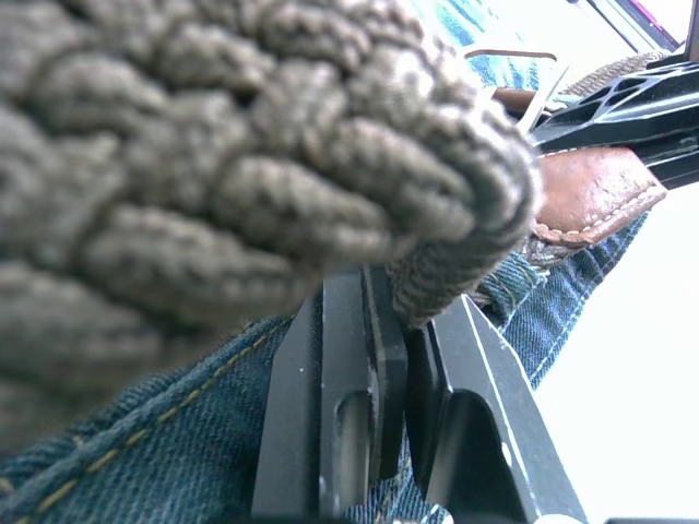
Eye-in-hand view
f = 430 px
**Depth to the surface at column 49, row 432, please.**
~4.7 centimetres

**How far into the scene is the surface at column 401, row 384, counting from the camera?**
~6.2 centimetres

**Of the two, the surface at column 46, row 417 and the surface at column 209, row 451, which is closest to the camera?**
The surface at column 46, row 417

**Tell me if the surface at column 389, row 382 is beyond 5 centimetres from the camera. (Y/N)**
Y

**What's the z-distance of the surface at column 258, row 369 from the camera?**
~8.6 centimetres

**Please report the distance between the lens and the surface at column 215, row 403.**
~8.2 centimetres

